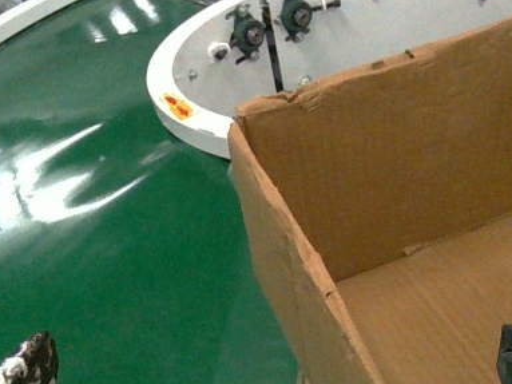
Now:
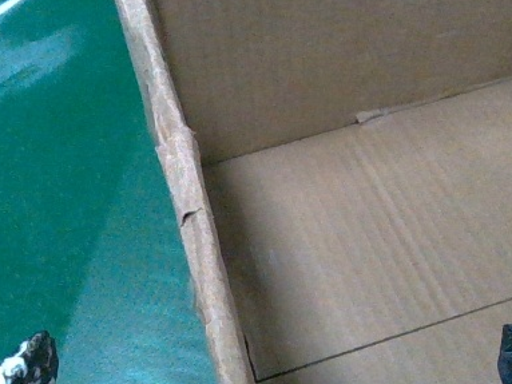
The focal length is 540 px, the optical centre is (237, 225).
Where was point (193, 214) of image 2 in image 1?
[331, 293]
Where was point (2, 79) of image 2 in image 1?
[126, 249]
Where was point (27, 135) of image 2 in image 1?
[151, 288]
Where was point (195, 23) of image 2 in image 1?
[286, 197]
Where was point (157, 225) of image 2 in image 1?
[261, 345]
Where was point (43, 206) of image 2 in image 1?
[171, 339]
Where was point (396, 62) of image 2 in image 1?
[426, 208]
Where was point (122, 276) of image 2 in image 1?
out of view
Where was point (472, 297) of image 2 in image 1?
out of view
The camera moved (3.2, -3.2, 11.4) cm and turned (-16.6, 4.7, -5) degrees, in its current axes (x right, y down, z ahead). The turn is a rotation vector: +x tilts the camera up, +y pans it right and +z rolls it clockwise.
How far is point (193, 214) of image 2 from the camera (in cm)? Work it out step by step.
In image 1: (331, 293)
Lens distortion: small
With the camera's turn undone = (331, 293) rotated by (16.6, -4.7, 5) degrees = (287, 142)
Parallax in x = 287 - 193 = 94 px
Pixels from centre = 287 - 237 = 50 px
Depth = (focal length * move right - pixels from centre * move ahead) / parallax = (540 * 3.2 - 50 * 11.4) / 94 = (1728 - 570) / 94 = 1158 / 94 = 12.3 cm
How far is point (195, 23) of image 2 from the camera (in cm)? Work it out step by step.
In image 1: (286, 197)
Lens distortion: small
With the camera's turn undone = (286, 197) rotated by (16.6, -4.7, 5) degrees = (252, 36)
Parallax in x = 252 - 195 = 57 px
Pixels from centre = 252 - 237 = 15 px
Depth = (focal length * move right - pixels from centre * move ahead) / parallax = (540 * 3.2 - 15 * 11.4) / 57 = (1728 - 171) / 57 = 1557 / 57 = 27.3 cm
